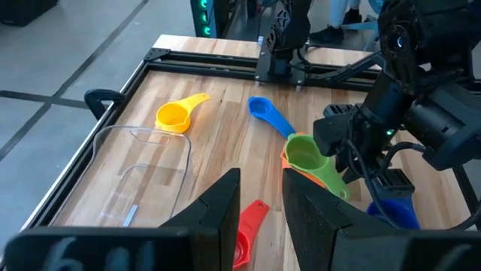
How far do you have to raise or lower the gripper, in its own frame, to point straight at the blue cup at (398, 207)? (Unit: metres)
The up/down offset of the blue cup at (398, 207) from the tool axis, in the end effector's frame, is 0.18 metres down.
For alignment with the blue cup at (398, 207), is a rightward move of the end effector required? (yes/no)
Yes.
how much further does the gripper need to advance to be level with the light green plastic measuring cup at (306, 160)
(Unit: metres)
Ignoring sideways offset, the light green plastic measuring cup at (306, 160) is ahead of the fingertips along the tool axis by 0.32 metres.
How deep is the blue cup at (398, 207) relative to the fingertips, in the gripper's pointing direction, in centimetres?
To be level with the blue cup at (398, 207), the gripper must still advance 23 centimetres.
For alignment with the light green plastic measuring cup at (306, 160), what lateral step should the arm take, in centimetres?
Lining my fingers up with the light green plastic measuring cup at (306, 160) takes a sideways move of 11 centimetres right.
